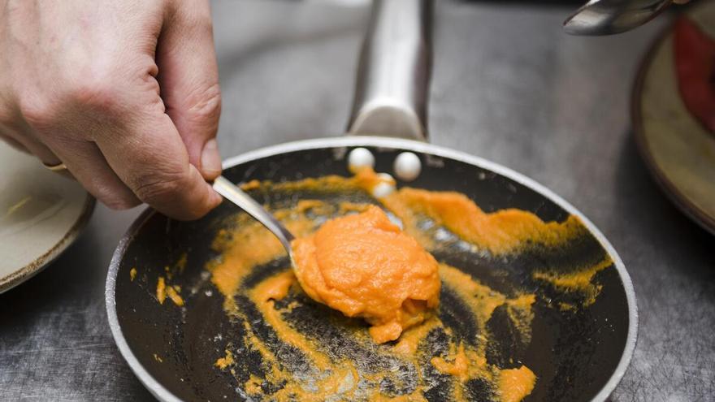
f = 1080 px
Can you tell how far the spoon at <254, 211> is from the camera? Answer in a sentence.
From the lens, the spoon at <254, 211> is about 41.8 cm away.
